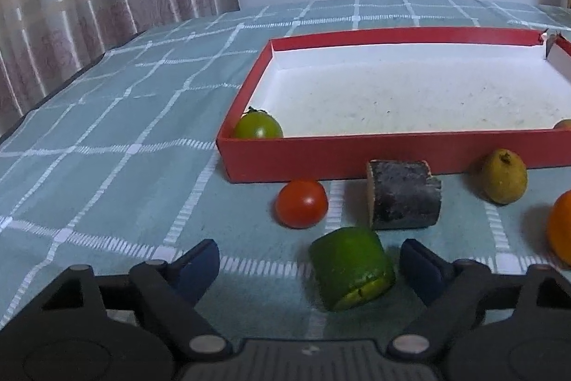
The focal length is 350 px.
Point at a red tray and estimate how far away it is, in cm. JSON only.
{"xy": [431, 153], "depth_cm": 18.4}
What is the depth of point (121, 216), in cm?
20.3
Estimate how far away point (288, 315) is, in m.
0.140
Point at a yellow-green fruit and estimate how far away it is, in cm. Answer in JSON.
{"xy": [504, 176], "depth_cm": 16.4}
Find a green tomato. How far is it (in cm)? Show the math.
Pixel: (258, 125)
Edges: (236, 123), (278, 123)
Size in pixels = 278 − 236 = 42 px
Real size ≈ 2.6 cm
Distance = focal length × real size / size in pixels = 350 × 2.6 / 42 = 21.7 cm
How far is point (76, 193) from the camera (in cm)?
22.9
